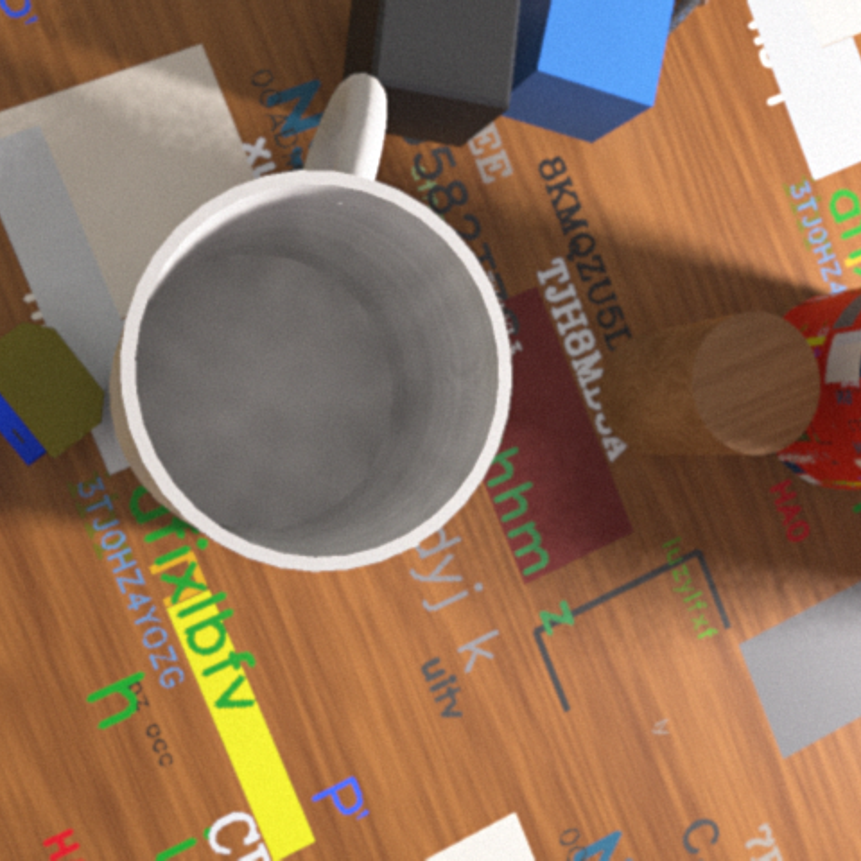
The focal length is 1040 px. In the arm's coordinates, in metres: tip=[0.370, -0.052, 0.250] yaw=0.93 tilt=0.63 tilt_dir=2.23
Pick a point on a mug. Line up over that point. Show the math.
Mug: pixel (314, 361)
Where the gripper would land if it went straight down: (184, 562)
Gap right in the image ≈ 0.040 m
Gap up in the image ≈ 0.060 m
Image right, in the arm's axes = (cos(yaw), sin(yaw)) = (cos(0.93), sin(0.93)) = (0.598, 0.802)
Image up, in the arm's axes = (-sin(yaw), cos(yaw)) = (-0.802, 0.598)
Move = gap right × image right + gap up × image up = 0.040 × (0.598, 0.802) + 0.060 × (-0.802, 0.598) = (-0.024, 0.068) m
Goal = tip + move = (0.370, -0.052) + (-0.024, 0.068) = (0.346, 0.016) m
Distance to move = √((-0.024)² + 0.068²) = 0.072 m
Lined up before the move (within 0.02 m)? 0.072 ≥ 0.02, so no
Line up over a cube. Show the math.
Cube: pixel (587, 63)
Where the gripper would land if it went straight down: (184, 562)
Gap right in the image ≈ 0.114 m
Gap up in the image ≈ 0.143 m
Image right, in the arm's axes = (cos(yaw), sin(yaw)) = (cos(0.93), sin(0.93)) = (0.598, 0.802)
Image up, in the arm's axes = (-sin(yaw), cos(yaw)) = (-0.802, 0.598)
Move = gap right × image right + gap up × image up = 0.114 × (0.598, 0.802) + 0.143 × (-0.802, 0.598) = (-0.047, 0.177) m
Goal = tip + move = (0.370, -0.052) + (-0.047, 0.177) = (0.323, 0.125) m
Distance to move = √((-0.047)² + 0.177²) = 0.183 m
Lined up before the move (within 0.02 m)? 0.183 ≥ 0.02, so no
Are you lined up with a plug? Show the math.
Plug: pixel (36, 391)
Where the gripper would land if it went straight down: (184, 562)
Gap right in the image ≈ -0.041 m
Gap up in the image ≈ 0.050 m
Image right, in the arm's axes = (cos(yaw), sin(yaw)) = (cos(0.93), sin(0.93)) = (0.598, 0.802)
Image up, in the arm's axes = (-sin(yaw), cos(yaw)) = (-0.802, 0.598)
Move = gap right × image right + gap up × image up = -0.041 × (0.598, 0.802) + 0.050 × (-0.802, 0.598) = (-0.065, -0.003) m
Goal = tip + move = (0.370, -0.052) + (-0.065, -0.003) = (0.305, -0.055) m
Distance to move = √((-0.065)² + (-0.003)²) = 0.065 m
Lined up (within 0.02 m)? 0.065 ≥ 0.02, so no
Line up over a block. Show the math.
Block: pixel (436, 63)
Where the gripper would land if it went straight down: (184, 562)
Gap right in the image ≈ 0.067 m
Gap up in the image ≈ 0.139 m
Image right, in the arm's axes = (cos(yaw), sin(yaw)) = (cos(0.93), sin(0.93)) = (0.598, 0.802)
Image up, in the arm's axes = (-sin(yaw), cos(yaw)) = (-0.802, 0.598)
Move = gap right × image right + gap up × image up = 0.067 × (0.598, 0.802) + 0.139 × (-0.802, 0.598) = (-0.071, 0.137) m
Goal = tip + move = (0.370, -0.052) + (-0.071, 0.137) = (0.299, 0.085) m
Distance to move = √((-0.071)² + 0.137²) = 0.154 m
Lined up before the move (within 0.02 m)? 0.154 ≥ 0.02, so no
